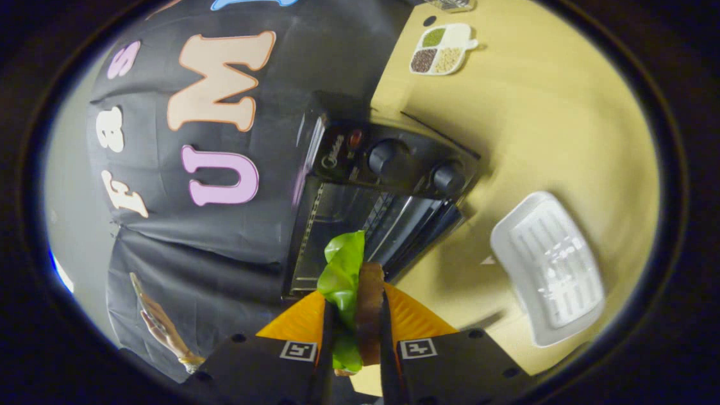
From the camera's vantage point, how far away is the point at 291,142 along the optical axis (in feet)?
2.03

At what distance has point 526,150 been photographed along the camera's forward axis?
0.17m

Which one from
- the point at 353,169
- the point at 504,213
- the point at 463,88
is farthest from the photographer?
the point at 463,88

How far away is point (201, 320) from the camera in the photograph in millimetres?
707

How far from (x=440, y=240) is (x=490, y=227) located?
3.43 inches

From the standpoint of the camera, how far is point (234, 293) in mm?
820

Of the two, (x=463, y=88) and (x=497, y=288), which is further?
(x=463, y=88)

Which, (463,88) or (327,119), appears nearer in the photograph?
(327,119)

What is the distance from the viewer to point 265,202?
0.76m

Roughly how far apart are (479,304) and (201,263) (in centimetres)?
116.2

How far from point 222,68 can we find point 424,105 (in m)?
0.55

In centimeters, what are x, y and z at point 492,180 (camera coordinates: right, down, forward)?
(16.1, -3.1, 21.8)

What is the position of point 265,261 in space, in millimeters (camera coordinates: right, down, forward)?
(-496, 358, 990)

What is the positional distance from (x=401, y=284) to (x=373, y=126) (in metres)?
0.32

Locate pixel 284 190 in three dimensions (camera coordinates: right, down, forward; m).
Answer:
(-0.280, -0.053, 0.743)

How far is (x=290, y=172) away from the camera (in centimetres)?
69.8

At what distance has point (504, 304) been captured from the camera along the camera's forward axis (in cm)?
16.5

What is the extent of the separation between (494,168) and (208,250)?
1177mm

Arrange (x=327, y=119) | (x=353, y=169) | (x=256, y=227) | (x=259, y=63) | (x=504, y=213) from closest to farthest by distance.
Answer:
(x=327, y=119) → (x=353, y=169) → (x=504, y=213) → (x=259, y=63) → (x=256, y=227)

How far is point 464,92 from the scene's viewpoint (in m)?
0.26

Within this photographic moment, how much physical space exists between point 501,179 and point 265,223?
2.802 feet

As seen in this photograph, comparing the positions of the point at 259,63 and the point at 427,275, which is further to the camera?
the point at 259,63

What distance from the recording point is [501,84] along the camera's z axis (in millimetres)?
194
